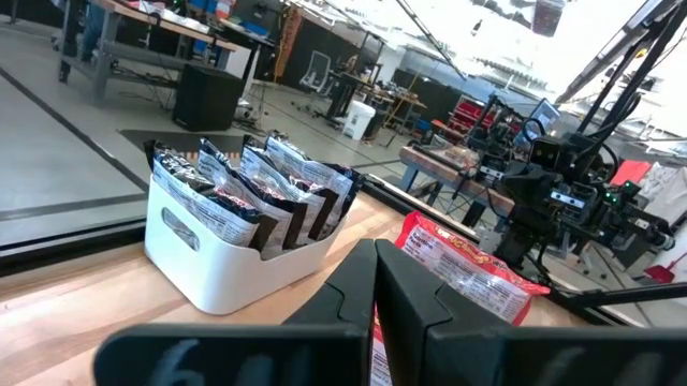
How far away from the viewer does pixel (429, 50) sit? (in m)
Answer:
4.822m from the camera.
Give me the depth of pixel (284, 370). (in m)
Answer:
Roughly 0.036m.
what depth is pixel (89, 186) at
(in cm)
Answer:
Its depth is about 187.5cm.
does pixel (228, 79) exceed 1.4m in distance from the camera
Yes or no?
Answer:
Yes.
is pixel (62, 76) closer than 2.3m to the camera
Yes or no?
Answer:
No.
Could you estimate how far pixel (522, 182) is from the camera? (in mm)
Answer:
About 533mm.
